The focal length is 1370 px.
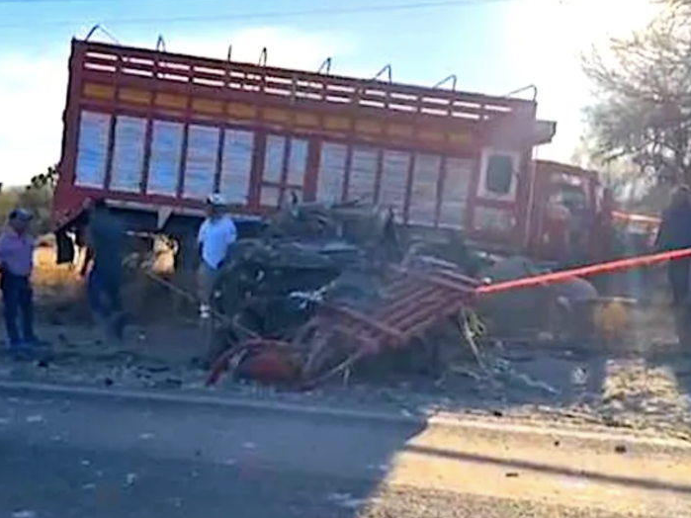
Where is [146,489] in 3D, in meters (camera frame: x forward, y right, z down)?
(6.63, -0.96, 1.12)

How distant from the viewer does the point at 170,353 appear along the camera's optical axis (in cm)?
1298

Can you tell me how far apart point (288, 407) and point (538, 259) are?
30.4 feet

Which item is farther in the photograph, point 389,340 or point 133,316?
point 133,316

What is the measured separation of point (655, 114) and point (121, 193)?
9891mm

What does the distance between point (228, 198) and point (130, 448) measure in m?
10.0

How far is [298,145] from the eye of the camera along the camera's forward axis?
17.3 meters

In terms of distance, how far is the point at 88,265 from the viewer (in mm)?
16630

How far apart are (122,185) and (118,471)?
10.8 m

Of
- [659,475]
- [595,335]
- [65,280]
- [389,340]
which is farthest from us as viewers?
[65,280]

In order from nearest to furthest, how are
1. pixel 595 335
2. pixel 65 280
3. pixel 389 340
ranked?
pixel 389 340, pixel 595 335, pixel 65 280

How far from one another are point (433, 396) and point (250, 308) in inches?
80.9

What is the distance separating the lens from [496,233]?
56.9 ft

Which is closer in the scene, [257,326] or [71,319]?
[257,326]

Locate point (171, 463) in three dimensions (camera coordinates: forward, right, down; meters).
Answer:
(7.26, -0.92, 1.08)

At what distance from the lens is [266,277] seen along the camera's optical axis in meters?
12.0

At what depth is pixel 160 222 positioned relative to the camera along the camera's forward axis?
57.4 feet

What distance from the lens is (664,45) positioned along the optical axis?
22.1 metres

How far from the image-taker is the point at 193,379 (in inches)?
424

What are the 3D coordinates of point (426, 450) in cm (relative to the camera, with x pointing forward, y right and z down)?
(797, 47, 111)

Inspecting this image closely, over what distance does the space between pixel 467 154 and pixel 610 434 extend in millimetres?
8534

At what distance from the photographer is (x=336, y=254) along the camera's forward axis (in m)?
12.4
